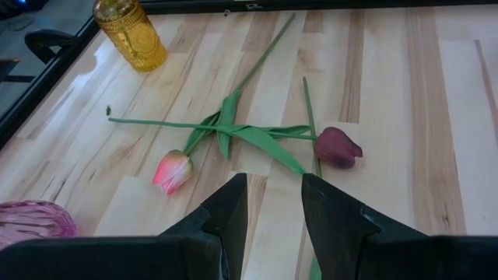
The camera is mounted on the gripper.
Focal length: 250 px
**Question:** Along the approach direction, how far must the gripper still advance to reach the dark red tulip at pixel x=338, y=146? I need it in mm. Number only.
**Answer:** 131

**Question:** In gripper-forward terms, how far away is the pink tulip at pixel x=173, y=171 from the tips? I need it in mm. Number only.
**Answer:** 140

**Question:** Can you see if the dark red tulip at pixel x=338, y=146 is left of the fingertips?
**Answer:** No

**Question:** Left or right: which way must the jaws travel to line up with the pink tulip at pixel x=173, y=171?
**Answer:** left

